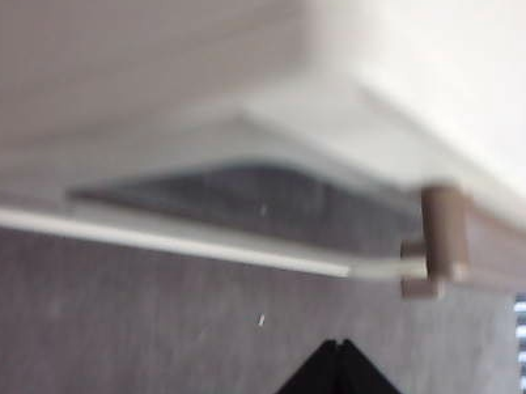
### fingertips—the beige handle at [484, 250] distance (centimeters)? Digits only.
8.5

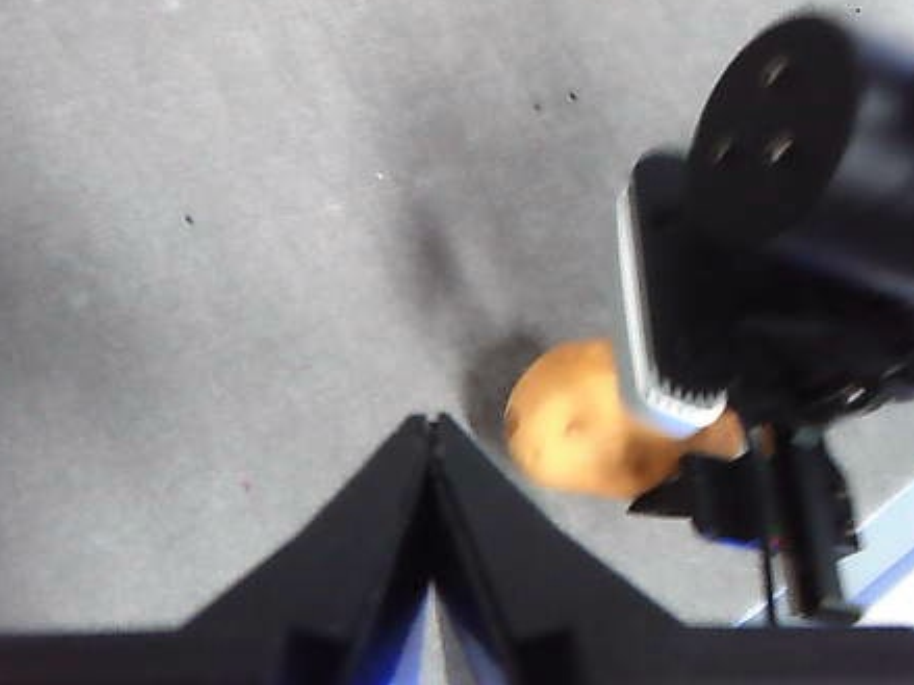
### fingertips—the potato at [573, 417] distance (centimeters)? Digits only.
24.6

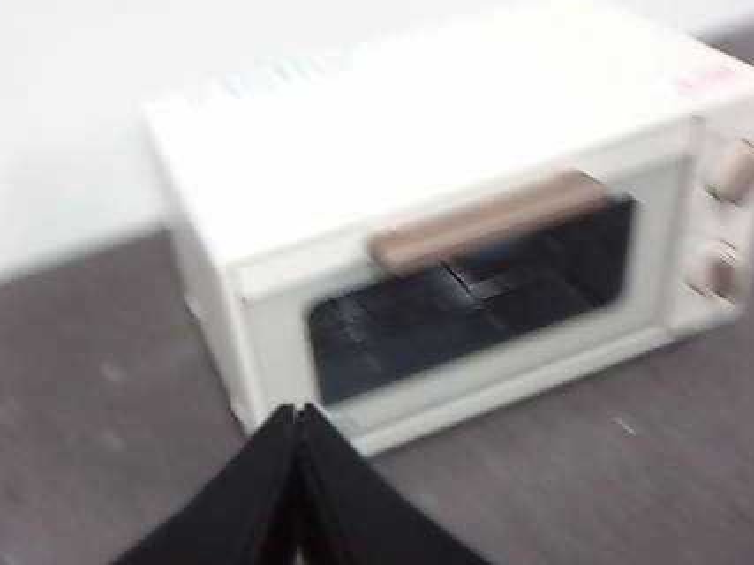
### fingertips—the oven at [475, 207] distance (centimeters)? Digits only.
34.0

